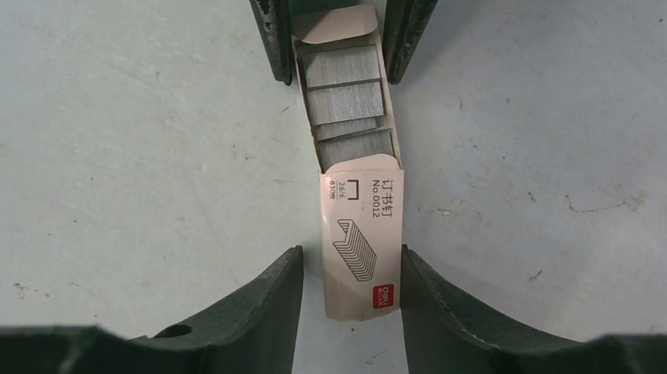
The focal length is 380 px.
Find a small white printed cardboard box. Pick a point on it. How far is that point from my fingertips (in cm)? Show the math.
Where the fingertips would meet: pixel (349, 255), depth ≈ 14.9 cm
Small white printed cardboard box: pixel (362, 181), depth ≈ 13.0 cm
Ahead = object depth - fingertip depth = 13.0 - 14.9 = -1.9 cm
Right of the fingertips ≈ 0.5 cm
Down from the fingertips ≈ -2.7 cm
Straight-line distance = √(ahead² + right² + down²) = √((-1.9)² + 0.5² + (-2.7)²) = 3.3 cm
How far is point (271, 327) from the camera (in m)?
0.09
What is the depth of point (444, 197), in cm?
15.7
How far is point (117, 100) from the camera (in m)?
0.13
